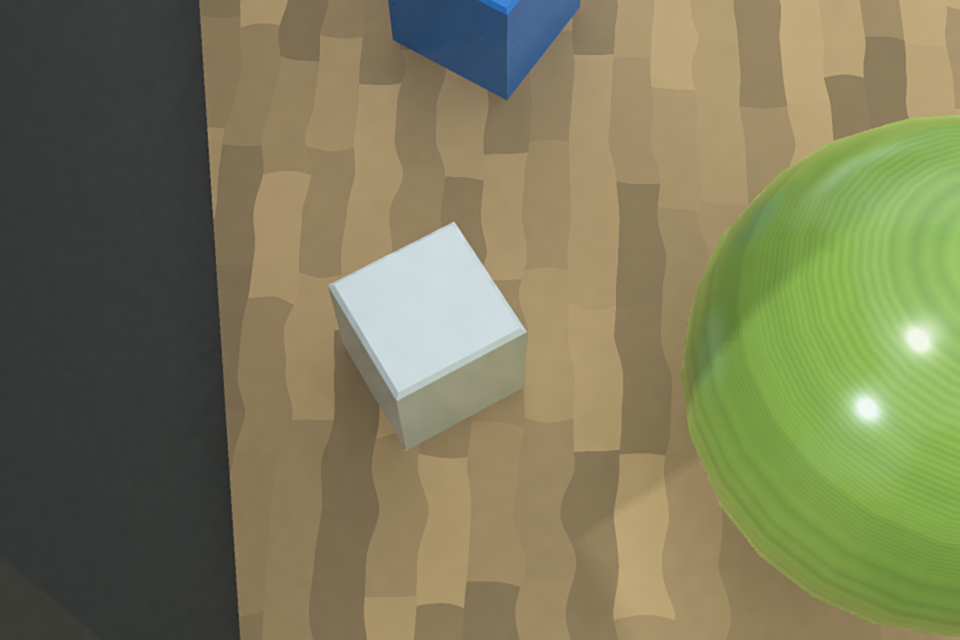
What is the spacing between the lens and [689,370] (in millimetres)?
210

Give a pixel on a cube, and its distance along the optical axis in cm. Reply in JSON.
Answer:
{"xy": [430, 334], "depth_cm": 23.1}

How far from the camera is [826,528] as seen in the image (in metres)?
0.188

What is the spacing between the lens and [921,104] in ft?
0.923

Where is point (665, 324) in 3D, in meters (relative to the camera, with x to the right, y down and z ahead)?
(0.036, 0.001, 0.260)

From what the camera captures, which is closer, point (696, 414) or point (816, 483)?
point (816, 483)

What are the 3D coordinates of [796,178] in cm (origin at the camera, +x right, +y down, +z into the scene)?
(4.8, -2.2, 20.3)

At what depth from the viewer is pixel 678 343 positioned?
258 mm

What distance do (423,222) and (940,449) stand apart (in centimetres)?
12.5

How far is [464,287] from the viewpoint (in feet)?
0.770

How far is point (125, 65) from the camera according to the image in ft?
0.658

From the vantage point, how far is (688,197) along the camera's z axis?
0.272 metres

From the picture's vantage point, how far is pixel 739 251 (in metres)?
0.202

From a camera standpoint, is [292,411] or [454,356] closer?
[454,356]

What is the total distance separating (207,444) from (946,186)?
0.413 ft

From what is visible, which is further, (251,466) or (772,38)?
(772,38)

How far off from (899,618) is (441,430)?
9.0 centimetres

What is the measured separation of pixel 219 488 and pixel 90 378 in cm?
8.3
